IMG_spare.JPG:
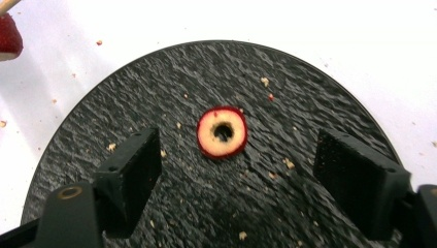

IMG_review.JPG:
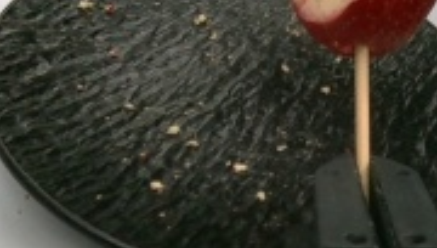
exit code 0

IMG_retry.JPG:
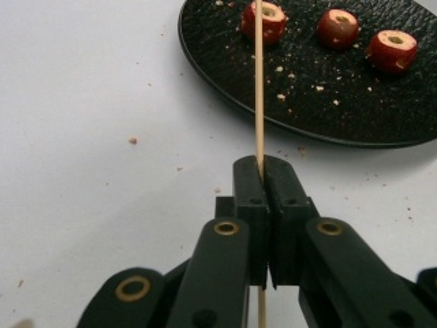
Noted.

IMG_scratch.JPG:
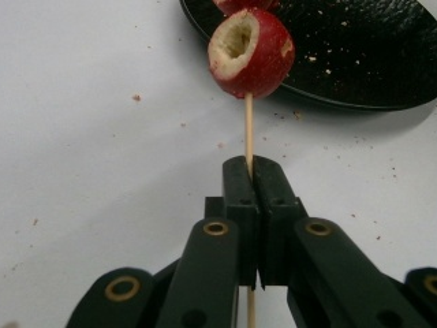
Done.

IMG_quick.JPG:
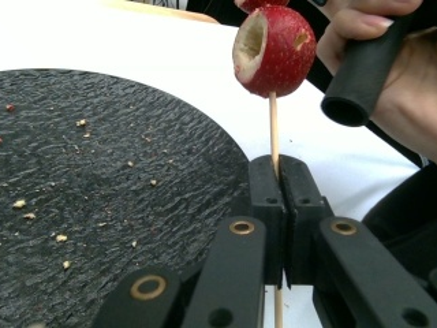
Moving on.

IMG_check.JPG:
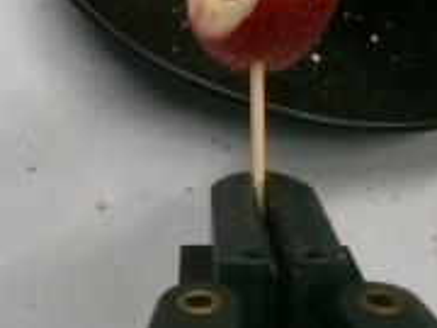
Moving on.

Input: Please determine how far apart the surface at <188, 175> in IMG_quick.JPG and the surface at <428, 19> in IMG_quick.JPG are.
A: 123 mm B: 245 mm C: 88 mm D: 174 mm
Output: D
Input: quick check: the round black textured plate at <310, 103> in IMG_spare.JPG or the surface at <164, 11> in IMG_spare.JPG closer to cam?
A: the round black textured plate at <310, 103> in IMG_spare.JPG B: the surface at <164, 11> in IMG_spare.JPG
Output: A
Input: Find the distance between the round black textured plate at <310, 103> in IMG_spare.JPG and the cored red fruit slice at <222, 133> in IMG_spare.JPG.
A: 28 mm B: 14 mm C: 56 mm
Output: C
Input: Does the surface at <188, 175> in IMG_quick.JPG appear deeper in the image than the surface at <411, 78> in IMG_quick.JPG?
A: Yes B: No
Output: A
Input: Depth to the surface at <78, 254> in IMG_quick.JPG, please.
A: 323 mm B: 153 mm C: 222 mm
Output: B
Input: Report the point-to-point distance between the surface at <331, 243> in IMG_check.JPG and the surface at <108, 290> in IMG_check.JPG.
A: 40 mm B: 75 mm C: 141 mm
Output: B
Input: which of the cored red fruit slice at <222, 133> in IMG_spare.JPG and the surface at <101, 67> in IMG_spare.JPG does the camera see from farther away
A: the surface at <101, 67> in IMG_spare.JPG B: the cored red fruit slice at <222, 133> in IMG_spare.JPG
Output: A
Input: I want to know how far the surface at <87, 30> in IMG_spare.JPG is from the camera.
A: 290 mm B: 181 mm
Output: B
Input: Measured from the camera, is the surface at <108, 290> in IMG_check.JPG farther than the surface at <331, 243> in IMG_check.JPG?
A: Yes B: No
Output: A
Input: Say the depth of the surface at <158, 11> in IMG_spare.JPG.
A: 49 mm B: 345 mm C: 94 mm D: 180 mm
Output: D
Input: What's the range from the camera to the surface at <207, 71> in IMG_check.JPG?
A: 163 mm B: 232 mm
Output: A
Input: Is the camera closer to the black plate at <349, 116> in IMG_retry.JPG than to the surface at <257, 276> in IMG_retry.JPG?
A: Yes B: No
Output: B
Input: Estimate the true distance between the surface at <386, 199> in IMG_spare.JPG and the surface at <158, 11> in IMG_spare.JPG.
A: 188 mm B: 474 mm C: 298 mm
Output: A
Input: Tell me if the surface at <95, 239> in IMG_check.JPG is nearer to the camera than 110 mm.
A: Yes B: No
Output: B
